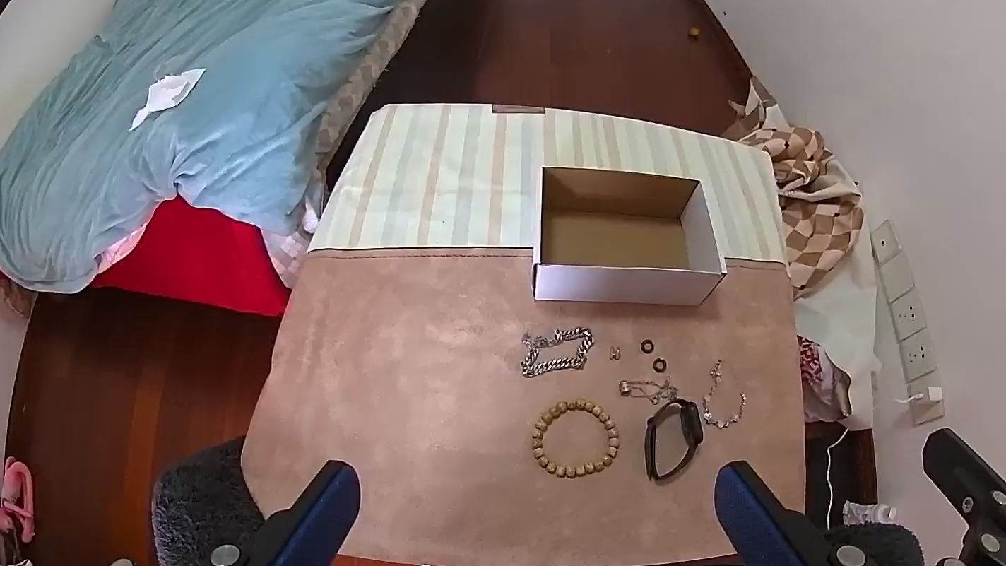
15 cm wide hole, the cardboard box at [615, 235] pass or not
nope
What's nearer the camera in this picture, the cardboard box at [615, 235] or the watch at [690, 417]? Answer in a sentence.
Looking at the cardboard box at [615, 235] and the watch at [690, 417], what sits nearer the lens is the watch.
